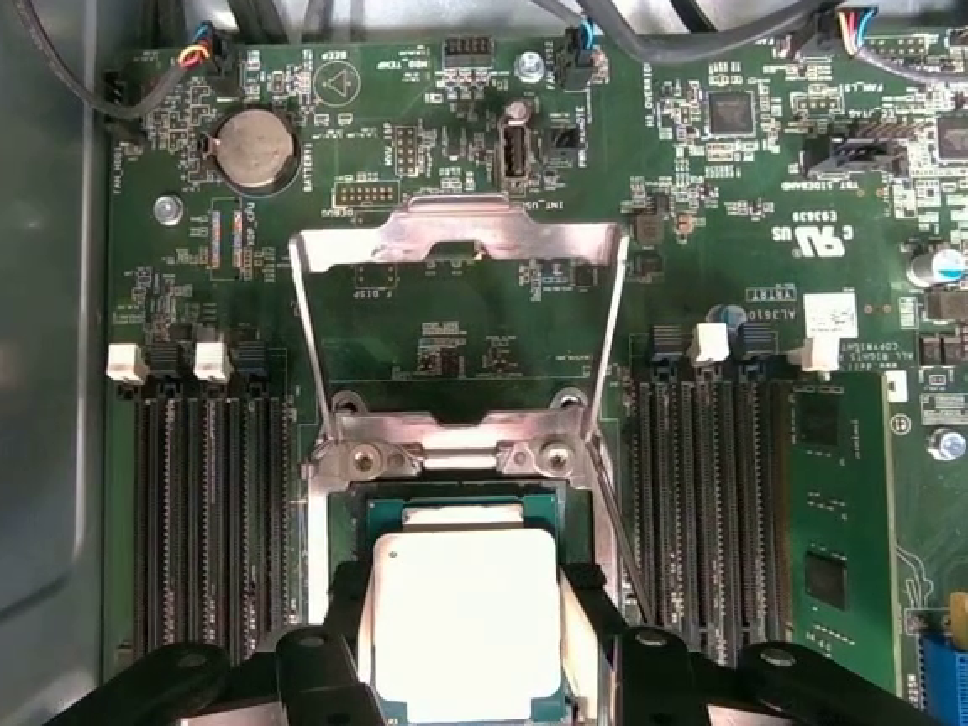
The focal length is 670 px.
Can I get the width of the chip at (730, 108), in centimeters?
1.2 centimeters.
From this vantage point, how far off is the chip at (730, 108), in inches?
6.7 inches.
